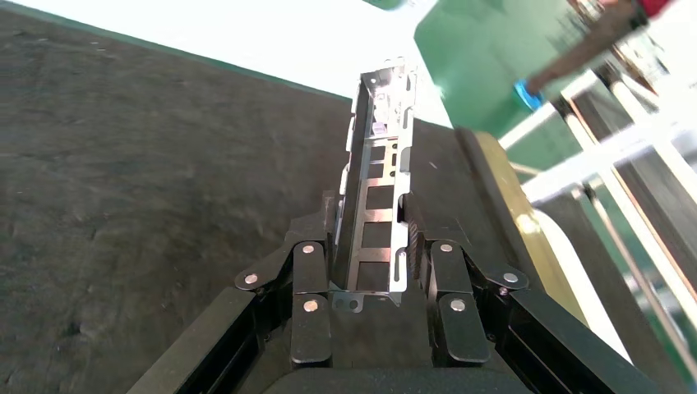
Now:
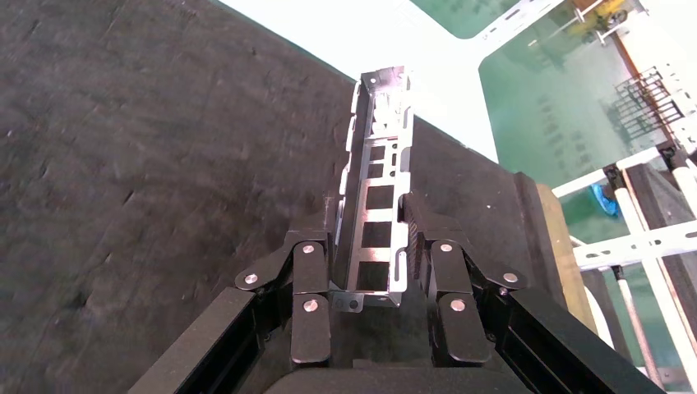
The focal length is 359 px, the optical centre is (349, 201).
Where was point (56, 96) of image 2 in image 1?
[5, 163]
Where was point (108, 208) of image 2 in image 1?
[78, 247]
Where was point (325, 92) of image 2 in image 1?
[255, 98]
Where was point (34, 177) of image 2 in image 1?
[5, 237]
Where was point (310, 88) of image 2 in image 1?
[238, 99]
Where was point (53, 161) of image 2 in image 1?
[18, 219]
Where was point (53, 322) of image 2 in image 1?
[56, 350]
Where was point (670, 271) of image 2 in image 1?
[626, 180]
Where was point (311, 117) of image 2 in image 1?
[245, 125]
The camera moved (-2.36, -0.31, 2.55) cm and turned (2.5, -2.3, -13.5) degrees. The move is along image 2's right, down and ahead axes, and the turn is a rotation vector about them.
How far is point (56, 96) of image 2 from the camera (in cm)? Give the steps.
In image 1: (5, 163)
Lens distortion: small
With the camera's turn undone = (5, 163) rotated by (-2.5, 2.3, 13.5) degrees = (50, 106)
Parallax in y = 106 − 96 = 10 px
Pixels from centre = 106 − 201 = -95 px
Depth = (focal length × move down − pixels from centre × move ahead) / parallax = (359 × (-0.31) − (-95) × 2.55) / 10 = (-111.29 − (-242.25)) / 10 = 130.96 / 10 = 13.1 cm
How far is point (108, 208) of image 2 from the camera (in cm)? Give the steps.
In image 1: (78, 247)
Lens distortion: small
With the camera's turn undone = (78, 247) rotated by (-2.5, 2.3, 13.5) degrees = (94, 200)
Parallax in x = 94 − 108 = -14 px
Pixels from centre = 94 − 349 = -255 px
Depth = (focal length × move right − pixels from centre × move ahead) / parallax = (359 × (-2.36) − (-255) × 2.55) / (-14) = (-847.24 − (-650.25)) / (-14) = -196.99 / (-14) = 14.1 cm
